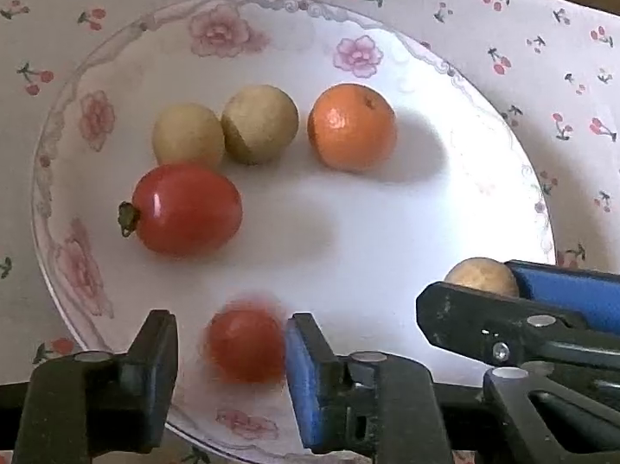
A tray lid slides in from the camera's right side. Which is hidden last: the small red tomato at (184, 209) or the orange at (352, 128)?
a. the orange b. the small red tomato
b

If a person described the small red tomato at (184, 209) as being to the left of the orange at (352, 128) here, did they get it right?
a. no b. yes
b

